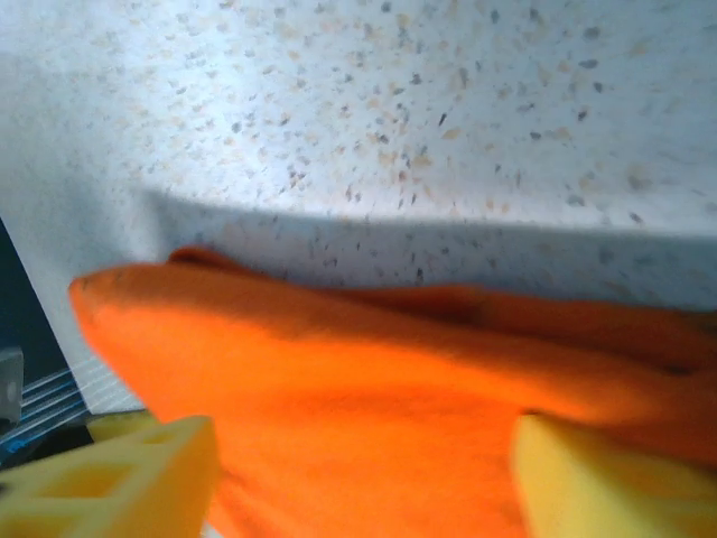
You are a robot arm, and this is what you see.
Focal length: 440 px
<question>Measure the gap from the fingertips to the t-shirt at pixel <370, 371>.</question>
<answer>Approx. 2.1 centimeters.</answer>
